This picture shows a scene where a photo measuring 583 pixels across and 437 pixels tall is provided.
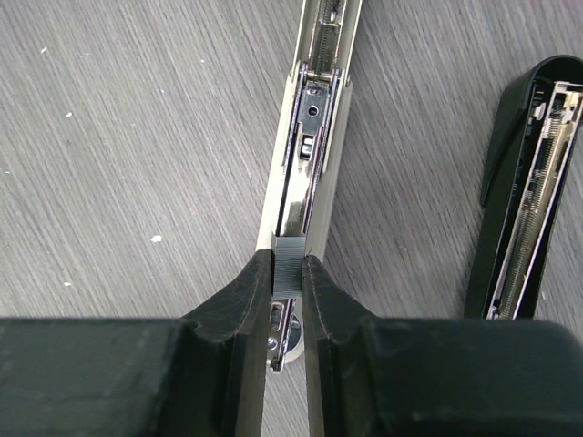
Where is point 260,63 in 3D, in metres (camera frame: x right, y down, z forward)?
(-0.016, -0.077, 0.177)

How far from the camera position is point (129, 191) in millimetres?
193

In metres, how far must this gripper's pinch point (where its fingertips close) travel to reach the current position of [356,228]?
0.052

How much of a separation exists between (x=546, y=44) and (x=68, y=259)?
0.270m

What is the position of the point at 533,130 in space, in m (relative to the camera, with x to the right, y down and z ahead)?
(0.100, -0.036, 0.147)

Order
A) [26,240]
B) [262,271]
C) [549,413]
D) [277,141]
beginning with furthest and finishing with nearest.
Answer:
[26,240], [277,141], [262,271], [549,413]

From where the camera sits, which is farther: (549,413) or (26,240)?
(26,240)

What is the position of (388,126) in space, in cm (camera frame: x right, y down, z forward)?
(4.7, -4.6, 17.6)

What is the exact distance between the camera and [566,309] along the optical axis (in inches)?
7.16

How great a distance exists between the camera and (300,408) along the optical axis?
0.660 ft

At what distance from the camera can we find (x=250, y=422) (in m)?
0.078

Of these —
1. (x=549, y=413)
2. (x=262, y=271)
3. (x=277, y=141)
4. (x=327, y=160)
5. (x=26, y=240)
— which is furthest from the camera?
(x=26, y=240)

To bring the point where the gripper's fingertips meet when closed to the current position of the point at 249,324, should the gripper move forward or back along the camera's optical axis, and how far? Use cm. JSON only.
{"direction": "back", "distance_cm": 7.3}

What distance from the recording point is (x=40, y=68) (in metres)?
0.187

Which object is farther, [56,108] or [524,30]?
[56,108]

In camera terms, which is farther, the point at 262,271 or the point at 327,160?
the point at 327,160

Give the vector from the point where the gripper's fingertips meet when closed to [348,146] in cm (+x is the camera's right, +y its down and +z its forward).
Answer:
(3.1, -5.4, 3.0)

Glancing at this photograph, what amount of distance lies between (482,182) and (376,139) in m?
0.057

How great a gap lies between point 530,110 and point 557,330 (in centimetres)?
14.5

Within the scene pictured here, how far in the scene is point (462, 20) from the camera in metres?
0.166

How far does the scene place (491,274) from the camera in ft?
0.513

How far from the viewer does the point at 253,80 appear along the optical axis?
178mm

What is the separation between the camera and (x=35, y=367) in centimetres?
3.1

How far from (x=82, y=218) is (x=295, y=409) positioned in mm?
162

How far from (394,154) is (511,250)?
68 millimetres

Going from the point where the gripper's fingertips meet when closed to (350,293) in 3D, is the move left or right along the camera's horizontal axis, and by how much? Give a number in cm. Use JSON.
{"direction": "right", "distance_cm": 3.3}

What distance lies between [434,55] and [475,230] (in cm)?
8.8
